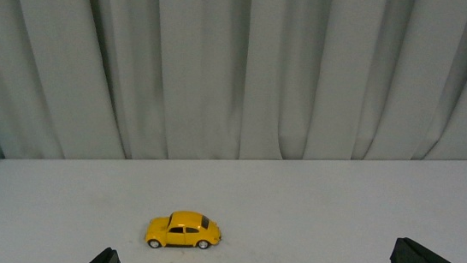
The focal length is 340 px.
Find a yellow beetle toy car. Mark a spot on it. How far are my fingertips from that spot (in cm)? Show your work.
Where the fingertips would meet: at (240, 250), depth ≈ 10.0 cm
Yellow beetle toy car: at (188, 229), depth ≈ 43.8 cm
Ahead = object depth - fingertip depth = 43.8 - 10.0 = 33.8 cm
Right of the fingertips ≈ -4.1 cm
Down from the fingertips ≈ 4.9 cm
Distance = √(ahead² + right² + down²) = √(33.8² + (-4.1)² + 4.9²) = 34.4 cm
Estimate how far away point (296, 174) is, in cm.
65.0
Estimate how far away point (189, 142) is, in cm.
64.8
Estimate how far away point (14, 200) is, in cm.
57.7
